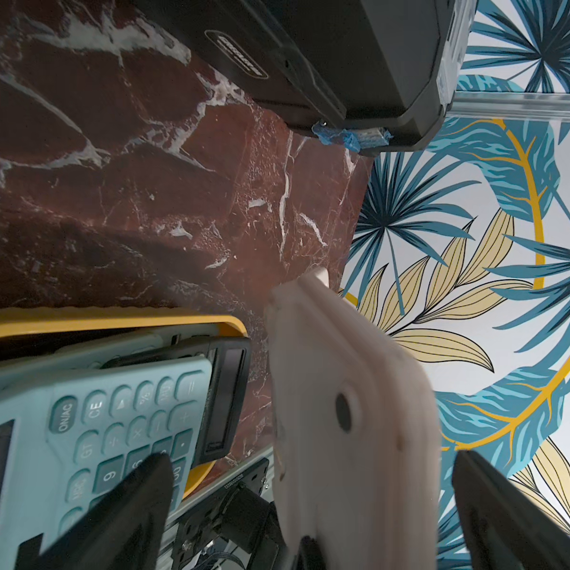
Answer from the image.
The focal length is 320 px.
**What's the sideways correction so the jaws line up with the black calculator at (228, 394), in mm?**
Something like 82 millimetres left.

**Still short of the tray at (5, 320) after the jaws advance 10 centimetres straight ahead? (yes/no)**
No

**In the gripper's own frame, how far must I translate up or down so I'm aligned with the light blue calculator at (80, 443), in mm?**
It's 59 millimetres down.

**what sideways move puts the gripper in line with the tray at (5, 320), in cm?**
Estimate: 14.3 centimetres left.

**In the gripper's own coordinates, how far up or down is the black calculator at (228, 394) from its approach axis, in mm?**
It's 143 millimetres down.

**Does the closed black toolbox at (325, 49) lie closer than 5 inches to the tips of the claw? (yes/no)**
No

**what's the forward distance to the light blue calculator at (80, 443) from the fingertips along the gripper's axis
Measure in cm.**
Roughly 5.2 centimetres ahead of the tips.

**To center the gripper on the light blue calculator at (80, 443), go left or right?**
The light blue calculator at (80, 443)? left.

